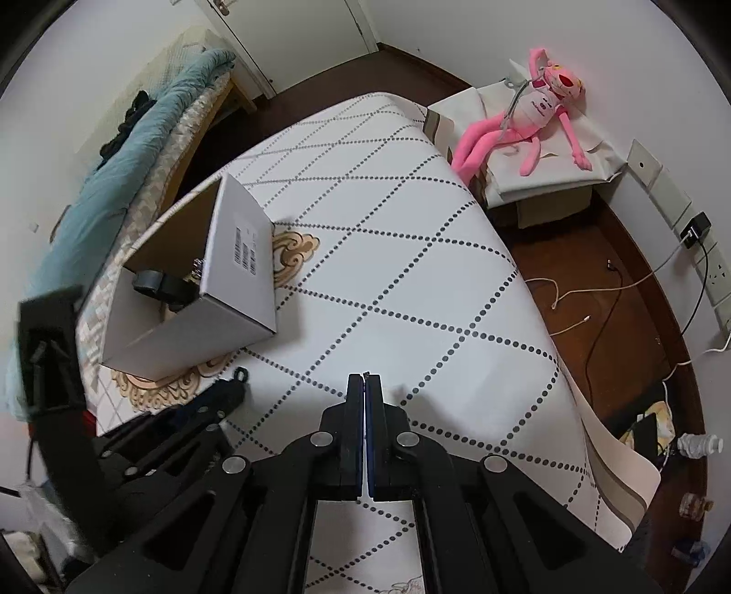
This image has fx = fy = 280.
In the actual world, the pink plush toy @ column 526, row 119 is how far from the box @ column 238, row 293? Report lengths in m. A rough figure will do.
Somewhere around 0.68 meters.
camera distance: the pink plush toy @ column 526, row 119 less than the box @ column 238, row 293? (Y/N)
N
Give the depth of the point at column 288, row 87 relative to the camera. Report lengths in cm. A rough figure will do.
The camera is 161 centimeters from the point at column 288, row 87.
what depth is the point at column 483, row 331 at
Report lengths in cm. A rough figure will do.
Looks like 15 centimeters.
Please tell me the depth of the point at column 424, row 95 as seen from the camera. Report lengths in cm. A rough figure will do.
Around 99 centimeters.
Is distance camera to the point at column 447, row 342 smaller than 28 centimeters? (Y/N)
Y
